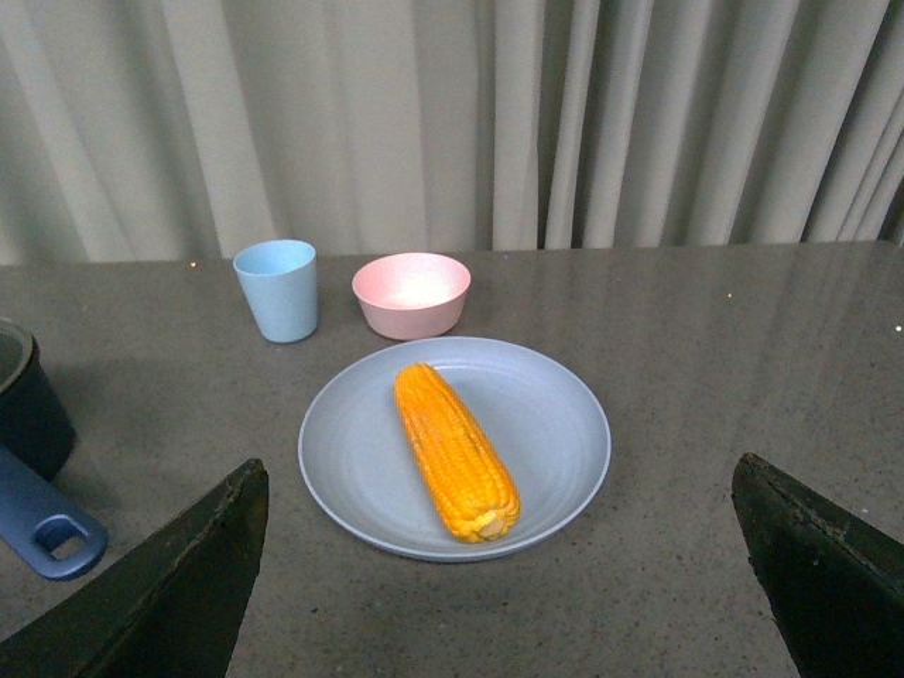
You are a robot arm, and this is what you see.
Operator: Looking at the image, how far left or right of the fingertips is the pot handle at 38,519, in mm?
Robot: Looks like 207 millimetres to the left.
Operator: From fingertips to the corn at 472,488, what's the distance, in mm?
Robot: approx 253 millimetres
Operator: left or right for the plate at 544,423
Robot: Right, I think.
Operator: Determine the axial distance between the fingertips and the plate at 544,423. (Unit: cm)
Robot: That'd be 27.9 centimetres.
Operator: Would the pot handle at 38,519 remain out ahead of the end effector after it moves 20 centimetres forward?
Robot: No.
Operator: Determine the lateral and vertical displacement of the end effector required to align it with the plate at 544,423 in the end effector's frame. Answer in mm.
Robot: You'd move 64 millimetres to the right and 206 millimetres down.
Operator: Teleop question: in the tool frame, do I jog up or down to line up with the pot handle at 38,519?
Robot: It's down.
